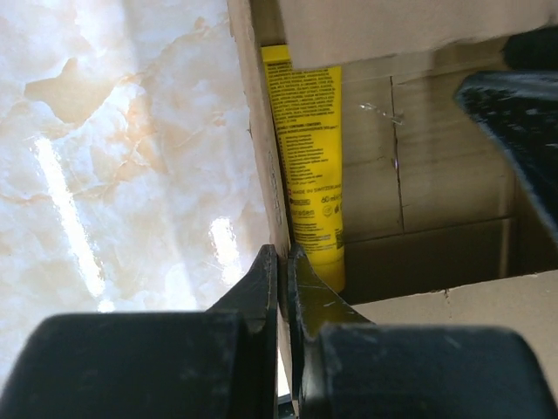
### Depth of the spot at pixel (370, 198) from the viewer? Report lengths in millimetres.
222 millimetres

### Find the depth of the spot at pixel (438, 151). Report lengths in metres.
0.216 metres

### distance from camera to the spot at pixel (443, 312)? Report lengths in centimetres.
16.7 centimetres

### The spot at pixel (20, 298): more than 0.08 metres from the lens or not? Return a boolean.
true

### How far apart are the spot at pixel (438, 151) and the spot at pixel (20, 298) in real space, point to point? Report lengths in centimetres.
27.3 centimetres

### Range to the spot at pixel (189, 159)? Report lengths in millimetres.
205 millimetres

